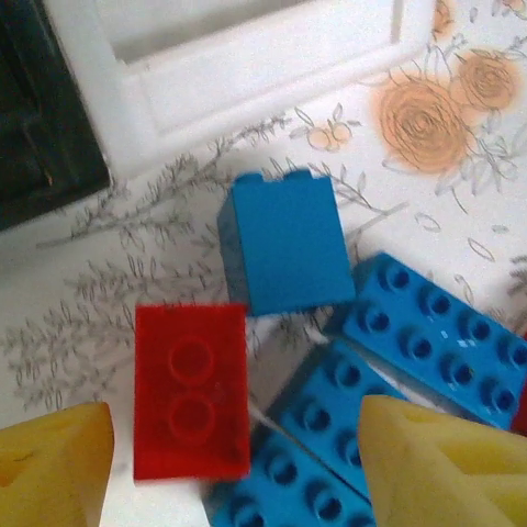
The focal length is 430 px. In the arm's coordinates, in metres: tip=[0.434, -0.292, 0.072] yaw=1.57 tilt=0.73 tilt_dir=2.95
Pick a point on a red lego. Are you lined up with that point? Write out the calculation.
Red lego: pixel (191, 390)
Going straight down, the gripper lands at: (218, 411)
Error right in the image ≈ -0.007 m
Error up in the image ≈ 0.006 m
Image right, in the arm's axes = (cos(yaw), sin(yaw)) = (cos(1.57), sin(1.57)) = (0.001, 1.000)
Image up, in the arm's axes = (-sin(yaw), cos(yaw)) = (-1.000, 0.001)
Move = error right · image right + error up · image up = -0.007 · (0.001, 1.000) + 0.006 · (-1.000, 0.001) = (-0.006, -0.007) m
Target = tip + move = (0.434, -0.292) + (-0.006, -0.007) = (0.428, -0.299) m
Distance to move = √((-0.006)² + (-0.007)²) = 0.009 m
Lined up (within 0.02 m)? 0.009 < 0.02, so yes
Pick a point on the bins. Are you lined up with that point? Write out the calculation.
Bins: pixel (235, 88)
Going straight down, the gripper lands at: (218, 411)
Error right in the image ≈ 0.003 m
Error up in the image ≈ 0.091 m
Image right, in the arm's axes = (cos(yaw), sin(yaw)) = (cos(1.57), sin(1.57)) = (0.001, 1.000)
Image up, in the arm's axes = (-sin(yaw), cos(yaw)) = (-1.000, 0.001)
Move = error right · image right + error up · image up = 0.003 · (0.001, 1.000) + 0.091 · (-1.000, 0.001) = (-0.091, 0.003) m
Target = tip + move = (0.434, -0.292) + (-0.091, 0.003) = (0.343, -0.289) m
Distance to move = √((-0.091)² + 0.003²) = 0.091 m
Lined up (within 0.02 m)? 0.091 ≥ 0.02, so no
